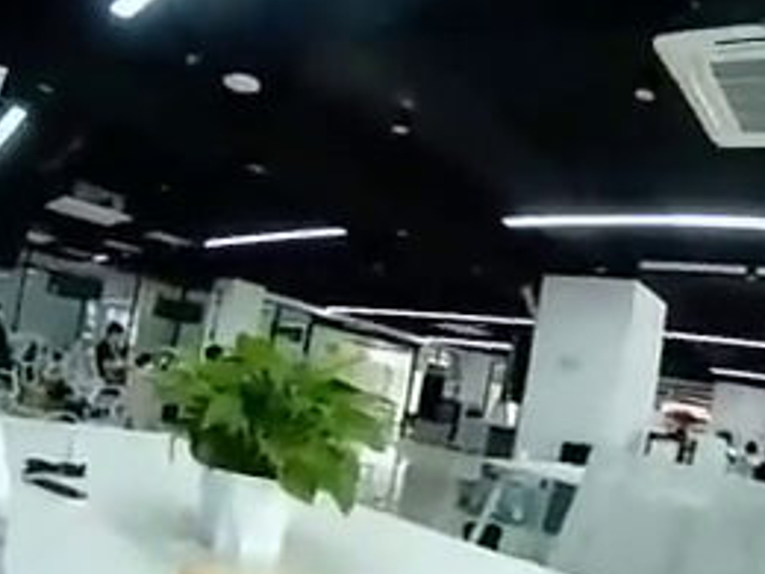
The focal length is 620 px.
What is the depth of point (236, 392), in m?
0.862
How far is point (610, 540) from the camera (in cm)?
112.0
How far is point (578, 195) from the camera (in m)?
3.735
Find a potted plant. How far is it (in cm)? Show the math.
Pixel: (275, 416)
Edges: (200, 464), (384, 409)
Apparent size = sqrt((384 - 200)^2 + (464 - 409)^2) = 192 px
True size: about 28.3 cm
Depth = focal length * true size / apparent size = 620 * 28.3 / 192 = 91.4 cm
